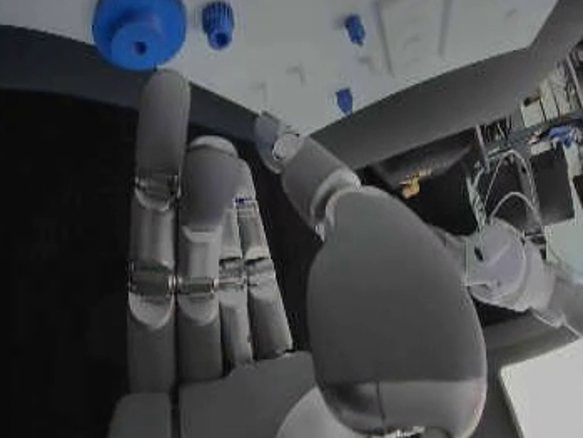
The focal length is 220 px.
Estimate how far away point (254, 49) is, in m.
0.169
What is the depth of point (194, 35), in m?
0.137
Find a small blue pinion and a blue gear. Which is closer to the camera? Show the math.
Small blue pinion: pixel (217, 24), depth: about 11.6 cm
Blue gear: pixel (137, 20), depth: about 8.9 cm
Depths: 8.9 < 11.6
Answer: blue gear
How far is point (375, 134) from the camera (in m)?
0.460
